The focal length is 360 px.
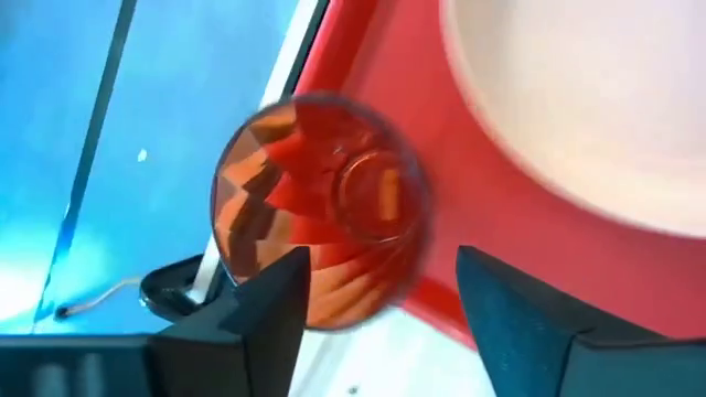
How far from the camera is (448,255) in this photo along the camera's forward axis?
226mm

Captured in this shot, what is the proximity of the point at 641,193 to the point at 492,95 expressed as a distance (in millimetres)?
91

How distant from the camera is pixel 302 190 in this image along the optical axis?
0.136 m

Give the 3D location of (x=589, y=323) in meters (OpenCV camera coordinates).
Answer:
(0.041, 0.021, 0.062)

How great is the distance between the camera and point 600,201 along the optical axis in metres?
0.180

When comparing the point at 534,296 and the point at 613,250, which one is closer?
the point at 534,296

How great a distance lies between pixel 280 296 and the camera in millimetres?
74

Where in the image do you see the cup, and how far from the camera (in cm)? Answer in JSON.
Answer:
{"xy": [320, 204], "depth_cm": 13.6}

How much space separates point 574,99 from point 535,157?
0.037 m

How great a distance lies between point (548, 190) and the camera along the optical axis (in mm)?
200

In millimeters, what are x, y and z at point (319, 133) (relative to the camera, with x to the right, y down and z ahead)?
(-13, -25, 131)

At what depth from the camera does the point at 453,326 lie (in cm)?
20.8

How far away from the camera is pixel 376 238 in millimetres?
132

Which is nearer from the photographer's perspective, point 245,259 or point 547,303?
point 547,303

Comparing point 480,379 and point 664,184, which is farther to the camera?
point 480,379

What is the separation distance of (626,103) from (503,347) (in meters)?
0.173

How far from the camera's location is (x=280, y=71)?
0.773 feet

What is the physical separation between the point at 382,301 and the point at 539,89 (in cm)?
15.0
